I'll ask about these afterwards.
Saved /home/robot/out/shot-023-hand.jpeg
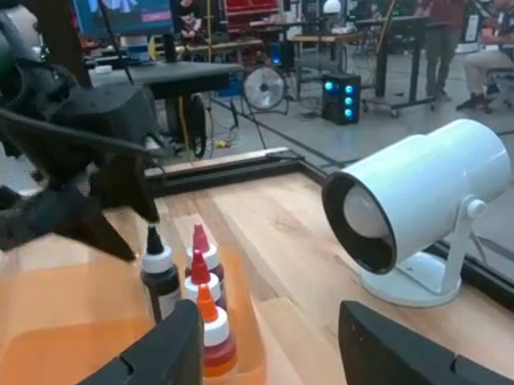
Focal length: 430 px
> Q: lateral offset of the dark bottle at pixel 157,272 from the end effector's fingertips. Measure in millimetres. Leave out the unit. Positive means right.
-75
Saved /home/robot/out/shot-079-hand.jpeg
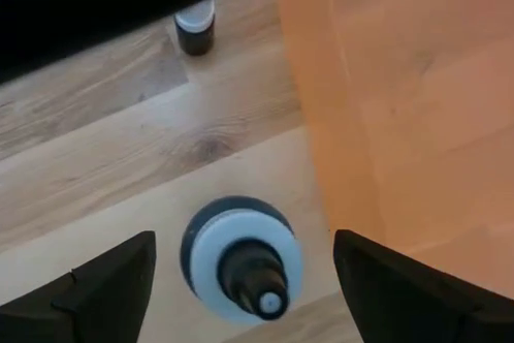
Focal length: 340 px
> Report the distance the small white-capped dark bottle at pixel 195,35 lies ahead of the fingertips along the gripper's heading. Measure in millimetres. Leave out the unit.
69
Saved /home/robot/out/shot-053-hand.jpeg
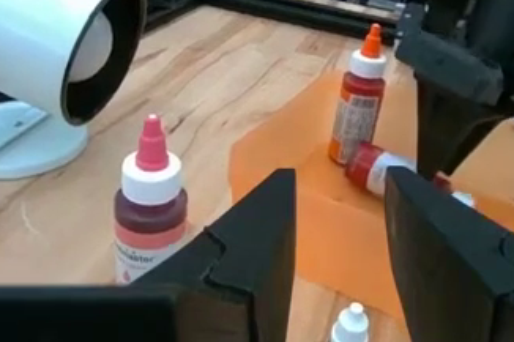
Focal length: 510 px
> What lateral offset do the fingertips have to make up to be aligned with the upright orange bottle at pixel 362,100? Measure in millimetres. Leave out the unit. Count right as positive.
39
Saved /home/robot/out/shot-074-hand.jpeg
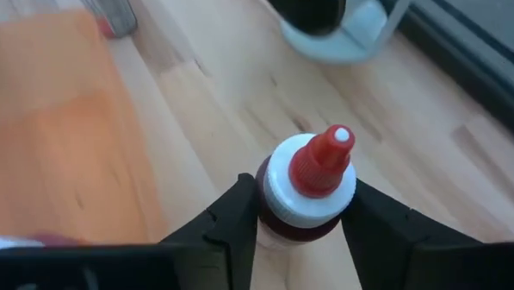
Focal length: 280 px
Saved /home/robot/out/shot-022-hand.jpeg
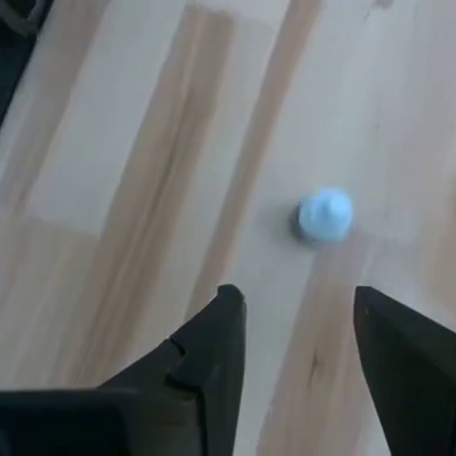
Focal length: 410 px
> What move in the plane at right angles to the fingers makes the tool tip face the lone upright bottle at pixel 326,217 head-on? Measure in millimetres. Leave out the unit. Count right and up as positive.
(10, 13)
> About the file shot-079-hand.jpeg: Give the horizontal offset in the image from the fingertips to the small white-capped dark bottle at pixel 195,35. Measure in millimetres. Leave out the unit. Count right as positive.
-20
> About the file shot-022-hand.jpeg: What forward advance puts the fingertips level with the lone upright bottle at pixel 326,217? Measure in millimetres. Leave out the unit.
30
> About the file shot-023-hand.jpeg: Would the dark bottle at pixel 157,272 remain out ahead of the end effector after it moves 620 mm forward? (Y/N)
N
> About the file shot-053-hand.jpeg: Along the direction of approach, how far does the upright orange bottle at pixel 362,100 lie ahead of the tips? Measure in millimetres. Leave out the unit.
283
